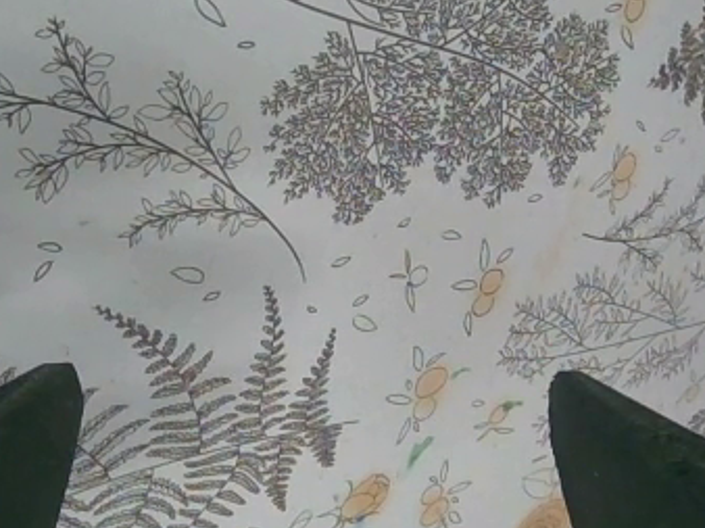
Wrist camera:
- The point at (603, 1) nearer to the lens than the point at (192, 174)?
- No.
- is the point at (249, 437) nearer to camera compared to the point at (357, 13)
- No.
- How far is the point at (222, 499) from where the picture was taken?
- 22.6 centimeters.
